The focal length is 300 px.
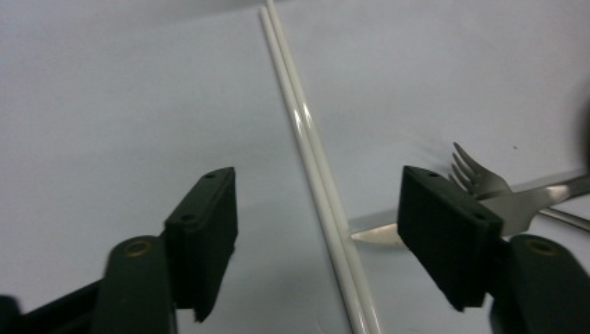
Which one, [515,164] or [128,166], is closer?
[128,166]

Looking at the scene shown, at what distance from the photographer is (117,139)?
13.7 centimetres

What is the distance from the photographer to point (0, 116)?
13.0 cm

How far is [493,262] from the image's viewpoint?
6.7 centimetres

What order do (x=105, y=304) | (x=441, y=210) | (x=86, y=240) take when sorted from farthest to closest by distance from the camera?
(x=86, y=240), (x=441, y=210), (x=105, y=304)

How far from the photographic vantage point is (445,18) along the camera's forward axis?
17.7 cm

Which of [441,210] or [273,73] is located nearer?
[441,210]

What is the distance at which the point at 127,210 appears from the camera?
0.133 m

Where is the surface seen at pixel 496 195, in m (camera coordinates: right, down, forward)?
(0.110, 0.015, 0.164)

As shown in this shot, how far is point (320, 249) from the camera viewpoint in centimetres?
14.6

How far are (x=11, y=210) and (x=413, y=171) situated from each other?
0.159 meters

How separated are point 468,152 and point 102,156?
186mm

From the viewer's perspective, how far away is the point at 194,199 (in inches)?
3.09

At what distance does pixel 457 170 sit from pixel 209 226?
0.143 meters

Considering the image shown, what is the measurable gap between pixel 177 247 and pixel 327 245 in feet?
0.302

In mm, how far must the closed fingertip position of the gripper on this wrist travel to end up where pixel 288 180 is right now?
37

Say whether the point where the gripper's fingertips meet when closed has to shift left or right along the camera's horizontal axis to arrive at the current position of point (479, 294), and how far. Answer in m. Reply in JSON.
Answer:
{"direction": "right", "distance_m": 0.034}

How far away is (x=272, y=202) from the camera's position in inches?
5.71

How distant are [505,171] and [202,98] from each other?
170 mm

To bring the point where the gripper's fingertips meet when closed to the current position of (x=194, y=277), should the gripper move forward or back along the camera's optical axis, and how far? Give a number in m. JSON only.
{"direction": "back", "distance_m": 0.045}

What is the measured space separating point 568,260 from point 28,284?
0.178 m

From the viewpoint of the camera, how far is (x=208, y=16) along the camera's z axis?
0.499ft

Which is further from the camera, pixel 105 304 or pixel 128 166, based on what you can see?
pixel 128 166

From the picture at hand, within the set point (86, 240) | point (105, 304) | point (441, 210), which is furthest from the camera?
point (86, 240)

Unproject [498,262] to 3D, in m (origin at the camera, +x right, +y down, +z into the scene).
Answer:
(0.045, 0.021, 0.065)

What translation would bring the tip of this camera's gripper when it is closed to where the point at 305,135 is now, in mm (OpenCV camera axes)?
(-4, -23, 39)

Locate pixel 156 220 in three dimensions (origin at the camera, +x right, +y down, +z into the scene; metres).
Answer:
(-0.062, 0.024, 0.135)
